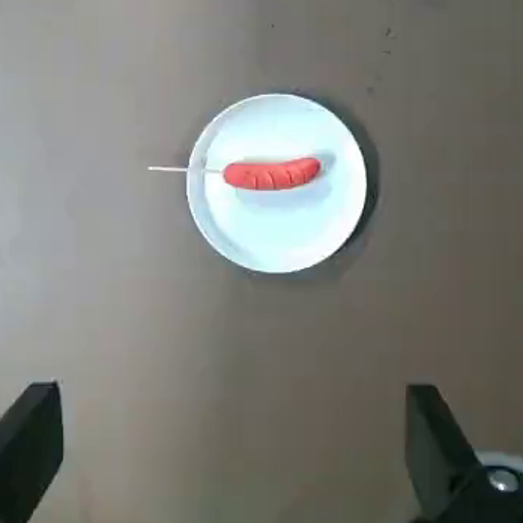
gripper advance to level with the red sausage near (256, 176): 43.3 cm
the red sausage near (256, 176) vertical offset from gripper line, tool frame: 1.4 cm up
